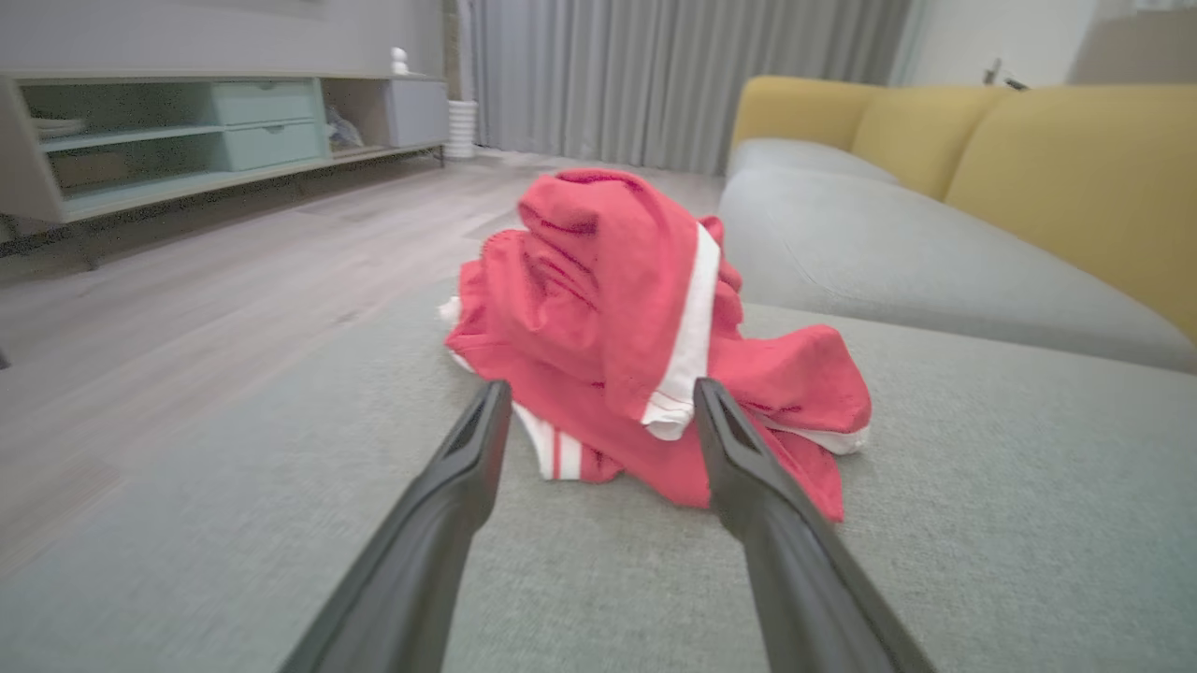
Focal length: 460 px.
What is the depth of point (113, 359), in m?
0.922
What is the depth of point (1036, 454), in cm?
24.8
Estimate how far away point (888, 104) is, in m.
2.002
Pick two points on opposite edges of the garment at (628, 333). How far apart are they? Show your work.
Actual size ≈ 23.8 cm
Edge pixels: (456, 299), (862, 380)
Size in pixels = √((862 − 456)² + (380 − 299)²) = 414 px
